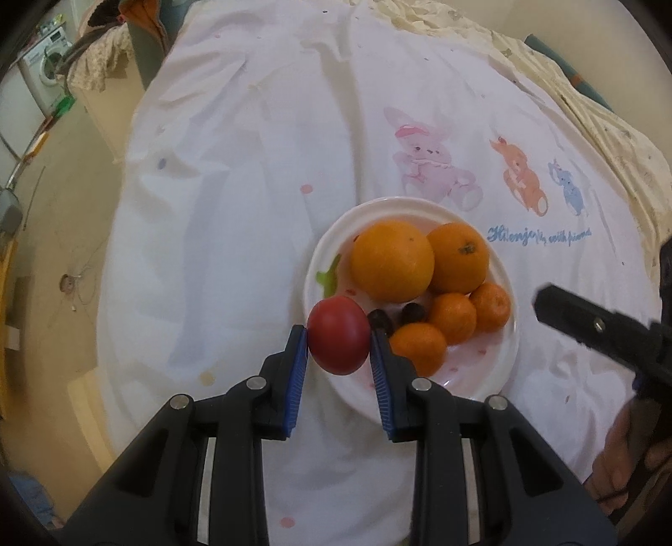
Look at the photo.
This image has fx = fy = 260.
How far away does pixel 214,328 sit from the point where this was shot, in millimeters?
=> Approx. 158 mm
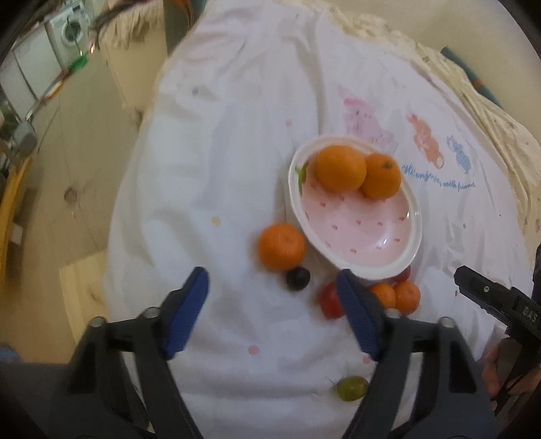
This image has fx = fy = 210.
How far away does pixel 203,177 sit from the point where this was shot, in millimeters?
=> Approx. 196 mm
